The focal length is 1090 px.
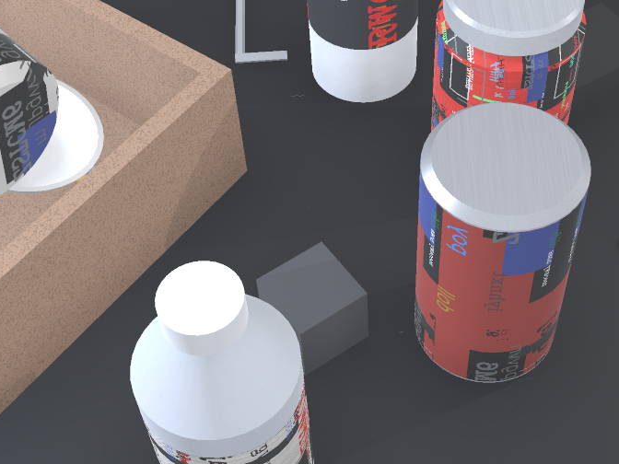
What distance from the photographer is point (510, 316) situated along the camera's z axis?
0.450 meters

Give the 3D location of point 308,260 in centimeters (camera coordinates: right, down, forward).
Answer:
(-0.1, 1.3, 50.2)

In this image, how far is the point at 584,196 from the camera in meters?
0.413

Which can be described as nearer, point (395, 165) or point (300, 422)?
point (300, 422)

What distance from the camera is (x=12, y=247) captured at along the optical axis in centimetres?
46.7

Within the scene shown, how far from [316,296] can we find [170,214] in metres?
0.097

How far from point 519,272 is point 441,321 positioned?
5.7 centimetres

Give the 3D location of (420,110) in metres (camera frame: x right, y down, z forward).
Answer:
(0.062, -0.067, 0.604)

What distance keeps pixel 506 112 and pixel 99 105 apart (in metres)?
0.268

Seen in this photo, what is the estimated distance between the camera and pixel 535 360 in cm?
49.2

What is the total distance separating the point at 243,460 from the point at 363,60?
26.1 cm

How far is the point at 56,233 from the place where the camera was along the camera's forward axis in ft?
1.555

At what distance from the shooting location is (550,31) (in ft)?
1.561

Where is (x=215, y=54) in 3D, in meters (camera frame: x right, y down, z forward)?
(-0.055, -0.104, 0.640)

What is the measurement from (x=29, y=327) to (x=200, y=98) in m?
0.131

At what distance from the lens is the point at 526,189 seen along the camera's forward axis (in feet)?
1.346

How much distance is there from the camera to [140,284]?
54.3 centimetres

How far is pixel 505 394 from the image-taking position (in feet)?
1.623

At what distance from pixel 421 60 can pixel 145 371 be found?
1.008 ft
